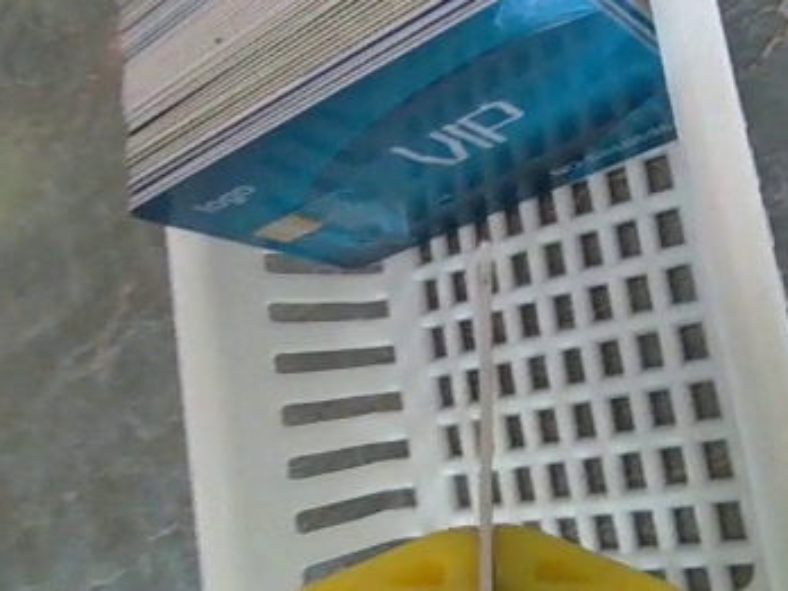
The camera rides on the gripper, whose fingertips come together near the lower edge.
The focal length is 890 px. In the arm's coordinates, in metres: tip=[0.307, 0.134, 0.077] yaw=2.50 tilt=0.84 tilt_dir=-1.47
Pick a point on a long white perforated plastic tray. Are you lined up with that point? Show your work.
Long white perforated plastic tray: at (657, 438)
Spot straight below the gripper: (720, 498)
Gap right in the image ≈ -0.011 m
Gap up in the image ≈ 0.009 m
Image right, in the arm's axes = (cos(yaw), sin(yaw)) = (cos(2.50), sin(2.50)) = (-0.801, 0.598)
Image up, in the arm's axes = (-sin(yaw), cos(yaw)) = (-0.598, -0.801)
Move = gap right × image right + gap up × image up = -0.011 × (-0.801, 0.598) + 0.009 × (-0.598, -0.801) = (0.003, -0.014) m
Target = tip + move = (0.307, 0.134) + (0.003, -0.014) = (0.310, 0.120) m
Length of the move = √(0.003² + (-0.014)²) = 0.014 m
Lined up (within 0.02 m)? 0.014 < 0.02, so yes
